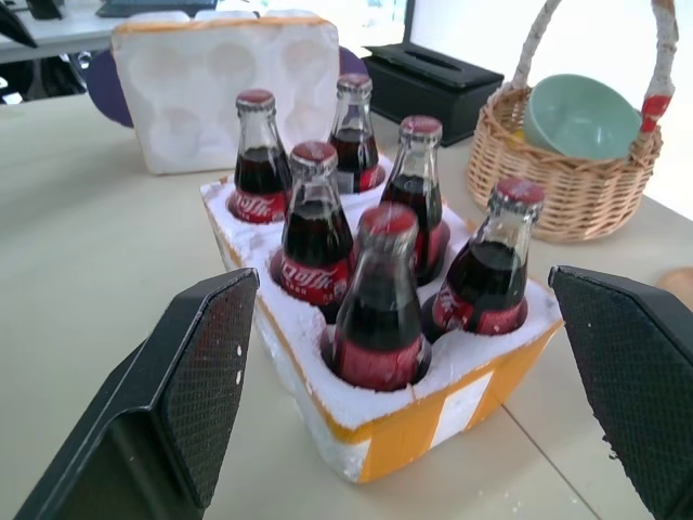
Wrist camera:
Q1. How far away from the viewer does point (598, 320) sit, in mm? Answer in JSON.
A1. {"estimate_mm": 83}

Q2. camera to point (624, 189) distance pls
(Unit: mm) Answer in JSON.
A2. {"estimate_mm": 451}

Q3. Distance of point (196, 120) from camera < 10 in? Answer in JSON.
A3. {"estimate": false}

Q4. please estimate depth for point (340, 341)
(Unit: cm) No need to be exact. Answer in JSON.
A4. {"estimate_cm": 23}

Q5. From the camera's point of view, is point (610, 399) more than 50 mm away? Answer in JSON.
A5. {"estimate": true}

